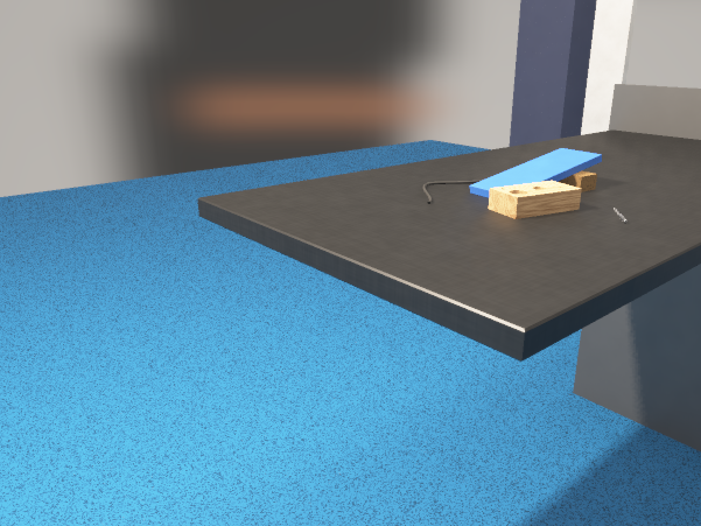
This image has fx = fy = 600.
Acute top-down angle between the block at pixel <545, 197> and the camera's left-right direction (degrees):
25°
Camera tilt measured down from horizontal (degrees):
20°
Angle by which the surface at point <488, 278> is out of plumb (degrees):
90°
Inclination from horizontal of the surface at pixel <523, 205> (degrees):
90°
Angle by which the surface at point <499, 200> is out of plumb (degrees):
0°
